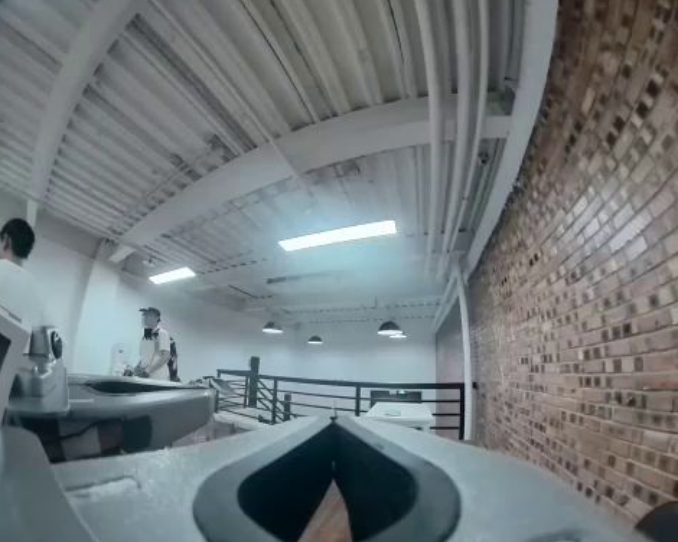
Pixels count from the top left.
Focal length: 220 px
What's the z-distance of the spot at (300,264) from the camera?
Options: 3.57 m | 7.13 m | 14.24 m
3.57 m

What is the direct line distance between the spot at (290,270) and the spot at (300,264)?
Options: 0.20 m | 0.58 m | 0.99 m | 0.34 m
0.20 m

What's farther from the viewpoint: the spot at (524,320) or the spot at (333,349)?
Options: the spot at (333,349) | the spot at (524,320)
the spot at (333,349)

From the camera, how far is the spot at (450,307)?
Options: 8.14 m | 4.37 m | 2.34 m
4.37 m

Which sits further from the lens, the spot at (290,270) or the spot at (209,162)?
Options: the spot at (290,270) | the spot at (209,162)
the spot at (290,270)

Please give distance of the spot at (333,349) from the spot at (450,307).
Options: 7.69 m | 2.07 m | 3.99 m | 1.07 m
3.99 m

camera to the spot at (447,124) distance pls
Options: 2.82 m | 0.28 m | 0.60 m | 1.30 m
1.30 m

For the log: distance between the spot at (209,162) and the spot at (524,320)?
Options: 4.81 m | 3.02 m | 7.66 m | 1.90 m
3.02 m

